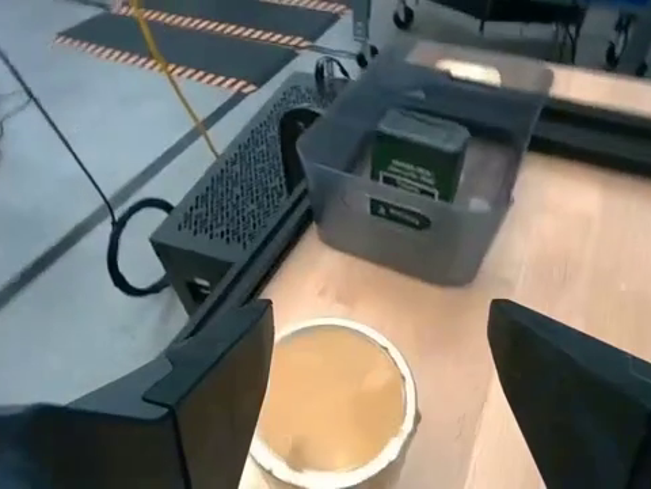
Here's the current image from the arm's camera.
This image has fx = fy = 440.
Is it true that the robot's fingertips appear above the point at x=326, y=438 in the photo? yes
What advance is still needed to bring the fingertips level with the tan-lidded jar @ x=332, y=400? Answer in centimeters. 3 cm
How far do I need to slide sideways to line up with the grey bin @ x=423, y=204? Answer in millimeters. right 38 mm
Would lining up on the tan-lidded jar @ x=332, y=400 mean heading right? no
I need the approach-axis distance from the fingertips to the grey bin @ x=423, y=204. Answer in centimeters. 15 cm
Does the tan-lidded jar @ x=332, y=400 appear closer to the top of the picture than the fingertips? no
